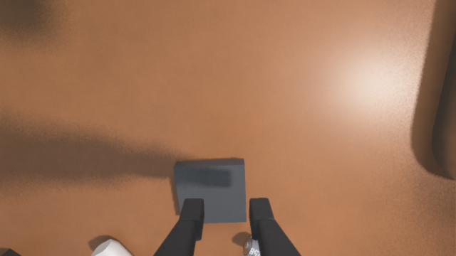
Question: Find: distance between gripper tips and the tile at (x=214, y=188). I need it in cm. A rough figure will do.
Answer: My estimate: 3 centimetres.

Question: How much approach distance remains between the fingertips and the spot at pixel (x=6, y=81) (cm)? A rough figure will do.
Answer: Close to 4 centimetres.

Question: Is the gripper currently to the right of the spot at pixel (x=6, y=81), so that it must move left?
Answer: Yes

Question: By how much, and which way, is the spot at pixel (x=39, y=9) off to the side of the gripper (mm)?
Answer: Roughly 104 millimetres left for the spot at pixel (x=39, y=9).

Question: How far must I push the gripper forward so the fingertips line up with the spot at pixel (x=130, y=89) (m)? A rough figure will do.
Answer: Around 0.04 metres to go.

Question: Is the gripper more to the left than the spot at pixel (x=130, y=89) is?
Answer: No

